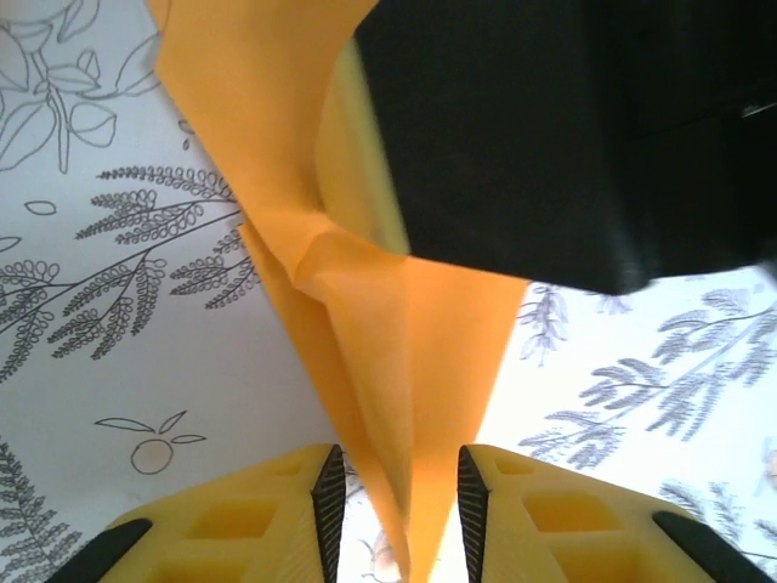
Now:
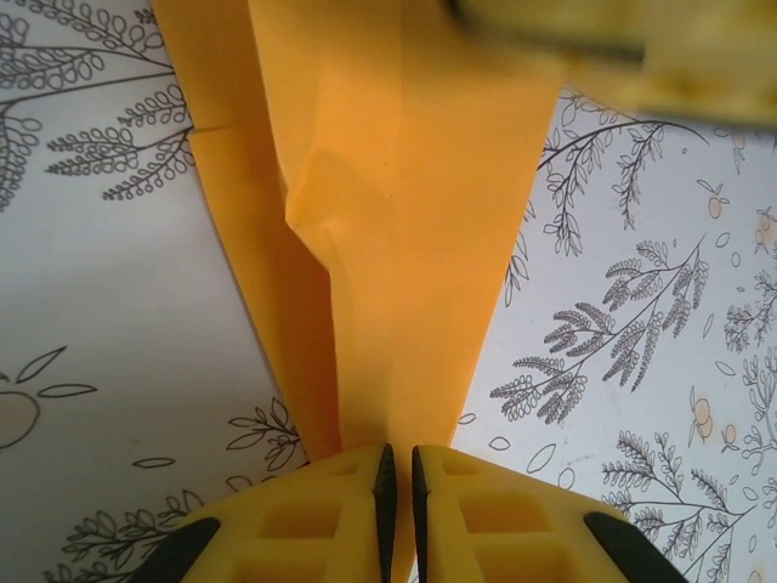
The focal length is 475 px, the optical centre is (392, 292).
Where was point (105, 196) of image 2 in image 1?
[206, 306]
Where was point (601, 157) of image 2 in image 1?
hidden
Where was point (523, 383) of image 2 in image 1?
[554, 434]
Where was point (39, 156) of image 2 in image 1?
[165, 284]
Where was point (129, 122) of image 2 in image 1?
[220, 250]
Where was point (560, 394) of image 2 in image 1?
[594, 443]
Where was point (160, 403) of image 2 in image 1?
[246, 448]
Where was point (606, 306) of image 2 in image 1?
[655, 361]
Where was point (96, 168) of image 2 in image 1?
[200, 287]
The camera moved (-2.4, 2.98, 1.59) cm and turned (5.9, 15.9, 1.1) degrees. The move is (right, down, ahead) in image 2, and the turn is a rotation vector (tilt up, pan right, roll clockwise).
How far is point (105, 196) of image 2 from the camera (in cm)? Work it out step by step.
In image 1: (206, 306)
Lens distortion: small
With the camera's turn undone = (206, 306) rotated by (-5.9, -15.9, -1.1) degrees = (28, 368)
Shift in y = 368 - 196 = 172 px
Pixels from centre = 368 - 292 = 76 px
Depth = (focal length * move down - pixels from centre * move ahead) / shift = (475 * 2.98 - 76 * 1.59) / 172 = (1415.5 - 120.84) / 172 = 1294.66 / 172 = 7.5 cm
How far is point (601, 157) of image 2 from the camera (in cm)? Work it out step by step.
In image 1: hidden, so can't triangulate
Depth ~ 14.0 cm
